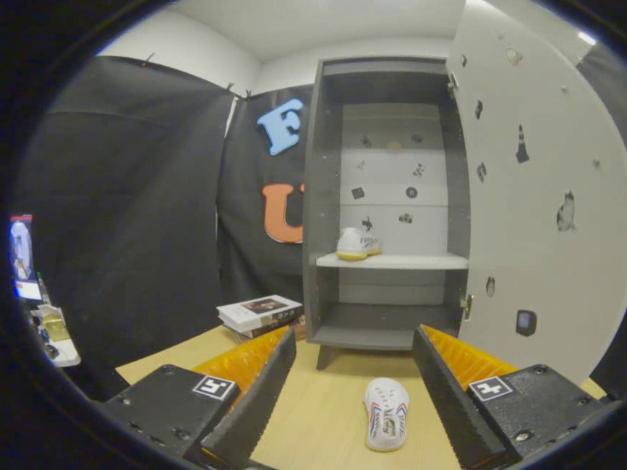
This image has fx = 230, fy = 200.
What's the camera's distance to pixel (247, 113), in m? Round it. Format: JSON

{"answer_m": 1.15}

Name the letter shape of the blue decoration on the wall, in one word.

F

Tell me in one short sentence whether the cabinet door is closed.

No, the cabinet door is open.

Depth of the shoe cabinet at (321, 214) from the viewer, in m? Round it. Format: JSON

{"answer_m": 0.57}

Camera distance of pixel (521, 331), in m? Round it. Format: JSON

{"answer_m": 0.18}

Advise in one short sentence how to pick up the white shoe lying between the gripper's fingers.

Close the fingers gently on both sides of the shoe and lift it straight up.

